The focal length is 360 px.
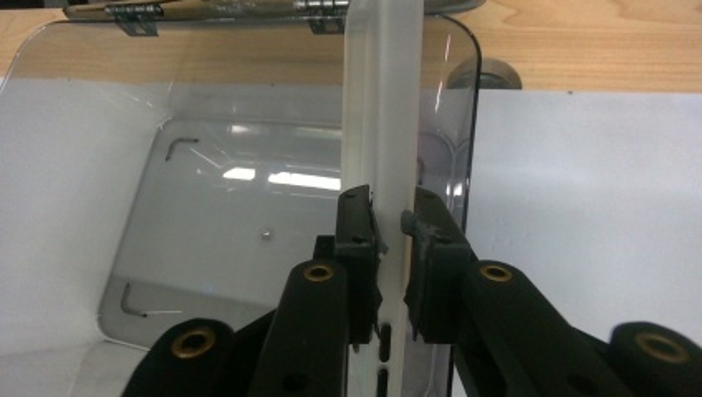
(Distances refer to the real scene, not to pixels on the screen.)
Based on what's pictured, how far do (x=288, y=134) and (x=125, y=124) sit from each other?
0.118 m

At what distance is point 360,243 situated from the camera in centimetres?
8.0

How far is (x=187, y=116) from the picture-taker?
0.274 m

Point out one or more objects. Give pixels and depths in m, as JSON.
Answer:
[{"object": "flat translucent panel", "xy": [384, 124], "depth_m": 0.088}]

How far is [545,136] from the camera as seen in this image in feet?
0.705

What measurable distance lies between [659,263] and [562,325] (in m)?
0.178

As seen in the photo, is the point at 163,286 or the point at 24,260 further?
the point at 163,286

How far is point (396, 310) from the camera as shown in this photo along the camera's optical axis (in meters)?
0.093

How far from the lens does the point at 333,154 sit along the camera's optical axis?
0.240 m

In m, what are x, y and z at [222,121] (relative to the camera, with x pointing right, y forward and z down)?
(-0.094, 0.266, -0.057)

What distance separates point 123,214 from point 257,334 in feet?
0.787

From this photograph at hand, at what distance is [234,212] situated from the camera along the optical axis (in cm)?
24.3

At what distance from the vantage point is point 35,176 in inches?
7.71

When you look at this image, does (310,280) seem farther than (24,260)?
No

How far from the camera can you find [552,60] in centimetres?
24.8

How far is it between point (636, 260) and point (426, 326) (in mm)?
171

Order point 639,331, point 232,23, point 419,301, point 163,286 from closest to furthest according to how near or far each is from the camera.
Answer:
point 639,331 → point 419,301 → point 232,23 → point 163,286

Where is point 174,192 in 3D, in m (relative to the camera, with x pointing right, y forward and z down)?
(-0.125, 0.257, -0.004)
